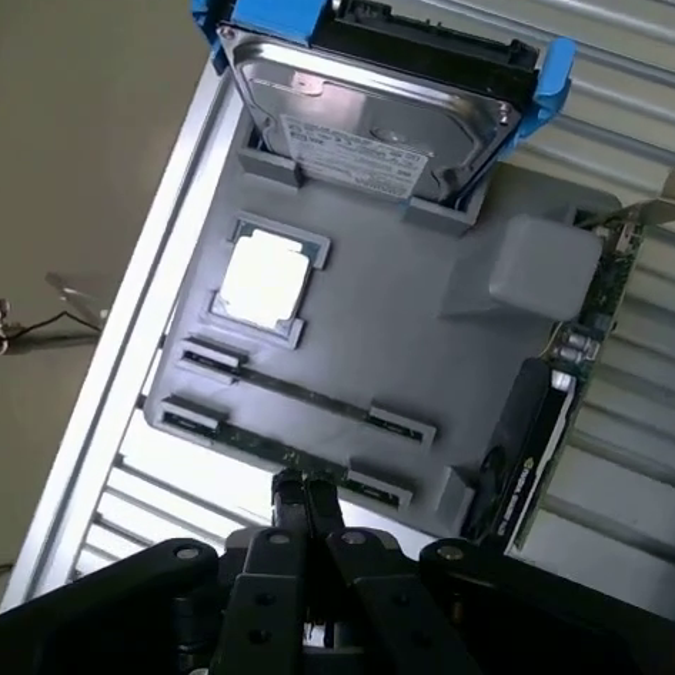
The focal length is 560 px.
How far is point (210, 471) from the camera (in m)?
0.335
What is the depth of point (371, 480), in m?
0.295
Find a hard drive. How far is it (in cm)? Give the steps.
Pixel: (393, 107)
Edge pixels: (227, 59), (512, 134)
Size in pixels = sqrt((512 - 227)^2 + (134 - 59)^2) = 295 px
Real size ≈ 9.8 cm
Distance from the camera = focal length * real size / size in pixels = 560 * 9.8 / 295 = 18.6 cm
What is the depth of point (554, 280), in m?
0.171
